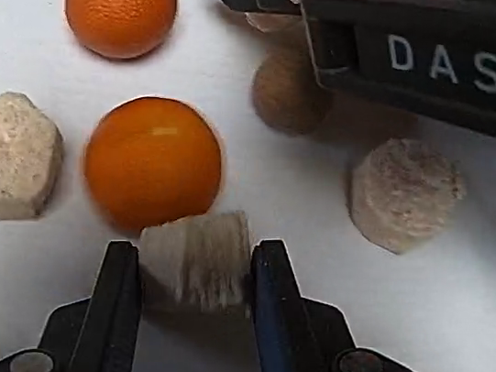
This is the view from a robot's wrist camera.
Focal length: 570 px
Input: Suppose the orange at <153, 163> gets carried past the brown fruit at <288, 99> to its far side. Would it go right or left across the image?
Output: right
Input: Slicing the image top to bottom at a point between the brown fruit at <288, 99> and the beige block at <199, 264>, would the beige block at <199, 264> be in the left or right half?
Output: left
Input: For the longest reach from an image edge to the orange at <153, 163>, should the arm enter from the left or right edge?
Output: right
